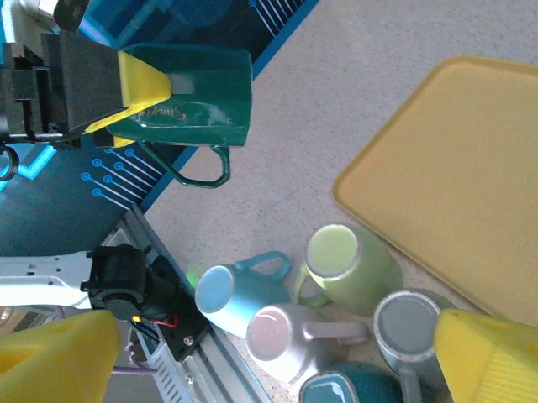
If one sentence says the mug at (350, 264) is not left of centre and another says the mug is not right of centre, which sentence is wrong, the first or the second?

The second.

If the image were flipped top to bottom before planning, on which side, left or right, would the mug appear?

Right.

